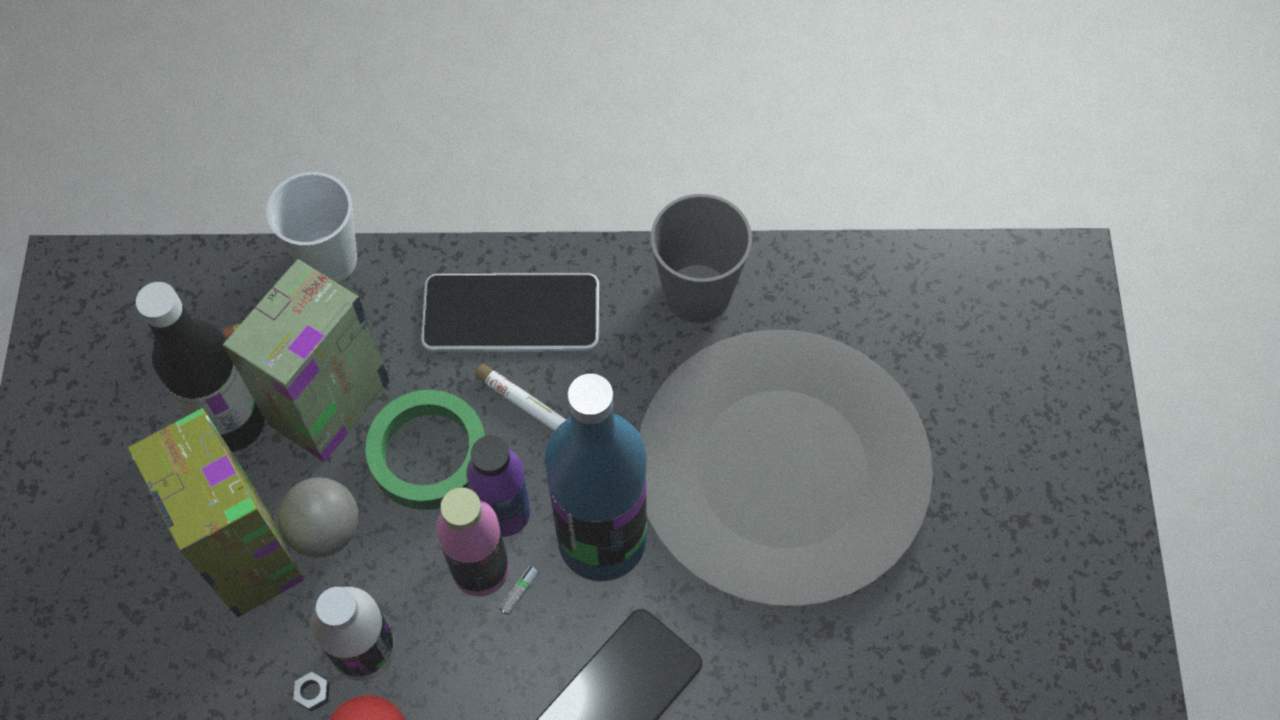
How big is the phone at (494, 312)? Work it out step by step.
Real size ≈ 16.0 cm
Endpoints: (423, 313), (598, 311)
Size in pixels = √((598 − 423)² + (313 − 311)²) = 175 px
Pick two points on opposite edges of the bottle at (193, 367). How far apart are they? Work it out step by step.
Real size ≈ 5.5 cm
Endpoints: (165, 386), (223, 348)
Size in pixels = √((223 − 165)² + (386 − 348)²) = 69 px
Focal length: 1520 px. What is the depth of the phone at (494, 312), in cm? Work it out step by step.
Distance = focal length × real size ÷ size in pixels = 1520 × 16.0 ÷ 175 = 139.0 cm
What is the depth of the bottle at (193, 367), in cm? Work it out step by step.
Distance = focal length × real size ÷ size in pixels = 1520 × 5.5 ÷ 69 = 121.2 cm
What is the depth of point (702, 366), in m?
1.360
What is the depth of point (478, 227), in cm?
216.5
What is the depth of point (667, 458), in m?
1.325
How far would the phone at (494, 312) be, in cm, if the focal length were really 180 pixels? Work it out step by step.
Distance = focal length × real size ÷ size in pixels = 180 × 16.0 ÷ 175 = 16.5 cm
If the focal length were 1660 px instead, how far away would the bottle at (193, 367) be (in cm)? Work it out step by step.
Distance = focal length × real size ÷ size in pixels = 1660 × 5.5 ÷ 69 = 132.3 cm
